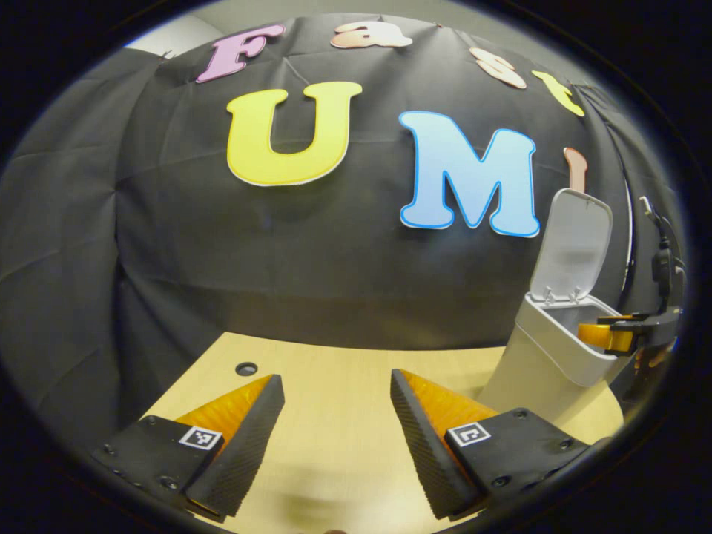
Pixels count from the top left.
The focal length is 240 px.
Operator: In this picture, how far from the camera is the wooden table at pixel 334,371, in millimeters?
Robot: 523 mm
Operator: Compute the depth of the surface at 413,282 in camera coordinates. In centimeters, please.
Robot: 55.4 cm
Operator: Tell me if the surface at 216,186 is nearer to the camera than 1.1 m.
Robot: Yes
